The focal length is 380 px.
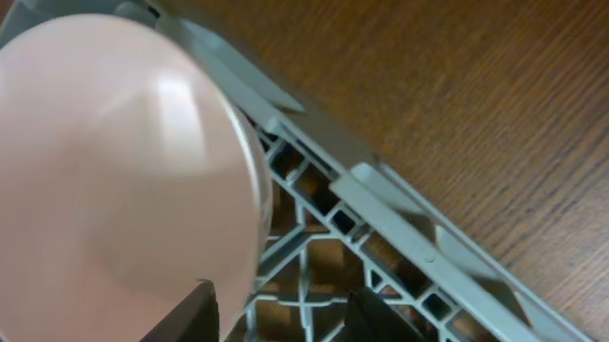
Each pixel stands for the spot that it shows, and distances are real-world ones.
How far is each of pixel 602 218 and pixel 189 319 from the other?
0.701 feet

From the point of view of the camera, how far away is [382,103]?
221 millimetres

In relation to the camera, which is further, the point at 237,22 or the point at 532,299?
the point at 237,22

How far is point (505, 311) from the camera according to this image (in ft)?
0.414

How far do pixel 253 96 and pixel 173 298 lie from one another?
8.4 centimetres

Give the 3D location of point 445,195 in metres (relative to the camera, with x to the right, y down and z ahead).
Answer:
(0.078, 0.014, 0.216)

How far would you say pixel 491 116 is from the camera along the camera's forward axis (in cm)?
20.8

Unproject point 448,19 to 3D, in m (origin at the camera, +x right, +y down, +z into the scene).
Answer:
(0.079, -0.083, 0.210)

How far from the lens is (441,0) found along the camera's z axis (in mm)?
210

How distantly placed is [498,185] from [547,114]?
1.69 inches

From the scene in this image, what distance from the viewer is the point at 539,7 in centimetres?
19.9

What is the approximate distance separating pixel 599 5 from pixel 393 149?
0.395ft

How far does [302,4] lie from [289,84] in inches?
1.94

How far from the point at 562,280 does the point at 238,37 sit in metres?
0.230

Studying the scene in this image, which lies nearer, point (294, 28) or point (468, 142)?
point (468, 142)

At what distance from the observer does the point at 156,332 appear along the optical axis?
66mm

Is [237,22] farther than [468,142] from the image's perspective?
Yes

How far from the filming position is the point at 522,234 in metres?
0.208

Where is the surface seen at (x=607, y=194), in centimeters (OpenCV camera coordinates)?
(15.1, 1.2, 19.7)

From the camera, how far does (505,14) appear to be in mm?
203

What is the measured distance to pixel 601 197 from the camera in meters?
0.198
